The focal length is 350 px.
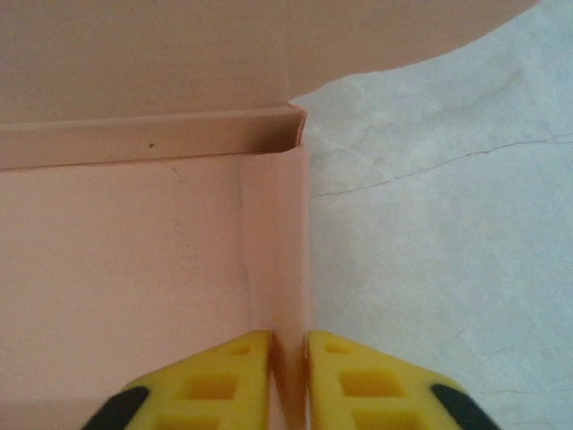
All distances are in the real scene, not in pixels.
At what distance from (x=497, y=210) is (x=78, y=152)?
0.139 m

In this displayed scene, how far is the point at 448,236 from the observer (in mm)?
120

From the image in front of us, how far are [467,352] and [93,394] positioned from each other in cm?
13.6

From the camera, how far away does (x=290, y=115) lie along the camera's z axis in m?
0.104

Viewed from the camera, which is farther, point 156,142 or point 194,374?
point 156,142

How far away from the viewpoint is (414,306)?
123 mm

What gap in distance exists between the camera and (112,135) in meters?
0.108

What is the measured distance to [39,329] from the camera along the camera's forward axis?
12.1 cm

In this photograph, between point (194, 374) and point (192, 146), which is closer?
point (194, 374)

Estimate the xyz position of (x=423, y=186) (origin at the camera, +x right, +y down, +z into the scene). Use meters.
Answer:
(0.047, -0.010, 0.117)

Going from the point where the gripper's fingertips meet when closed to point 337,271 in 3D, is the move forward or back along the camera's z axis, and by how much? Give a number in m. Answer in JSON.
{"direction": "forward", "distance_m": 0.028}

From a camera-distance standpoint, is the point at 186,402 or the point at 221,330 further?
the point at 221,330

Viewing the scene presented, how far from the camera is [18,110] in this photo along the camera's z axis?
4.24 inches

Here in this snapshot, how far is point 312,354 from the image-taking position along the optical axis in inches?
3.01

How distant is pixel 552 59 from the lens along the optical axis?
0.111m

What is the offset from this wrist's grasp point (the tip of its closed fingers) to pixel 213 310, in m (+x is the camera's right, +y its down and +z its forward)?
(-0.025, -0.003, 0.028)

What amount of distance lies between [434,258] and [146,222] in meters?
0.099

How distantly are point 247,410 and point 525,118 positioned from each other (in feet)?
0.396

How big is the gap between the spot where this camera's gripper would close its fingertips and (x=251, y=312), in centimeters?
3.0

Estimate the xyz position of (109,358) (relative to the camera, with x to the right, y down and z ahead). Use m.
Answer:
(-0.061, 0.050, 0.123)

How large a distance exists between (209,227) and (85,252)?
0.141 ft

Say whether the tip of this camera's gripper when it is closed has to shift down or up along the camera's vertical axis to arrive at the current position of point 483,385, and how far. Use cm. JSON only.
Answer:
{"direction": "down", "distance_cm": 2.7}

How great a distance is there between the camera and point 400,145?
4.52 inches

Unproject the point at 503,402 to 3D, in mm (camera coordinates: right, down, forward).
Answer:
(82, 69, 129)

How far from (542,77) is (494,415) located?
120 millimetres
